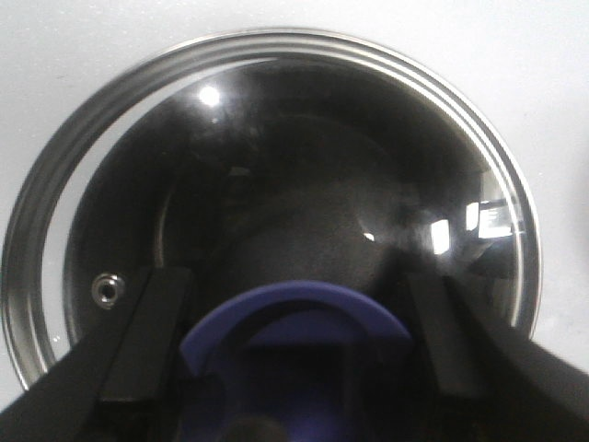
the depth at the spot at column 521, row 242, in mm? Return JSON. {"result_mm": 220}
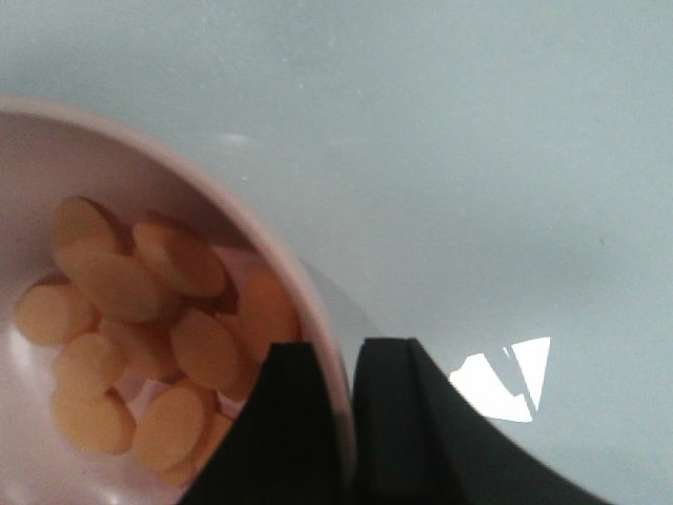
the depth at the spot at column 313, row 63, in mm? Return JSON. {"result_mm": 146}
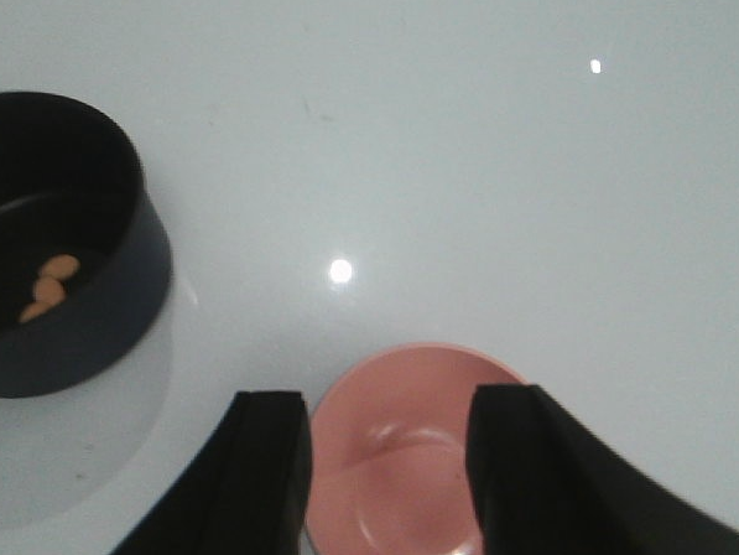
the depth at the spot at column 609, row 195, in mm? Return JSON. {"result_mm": 453}
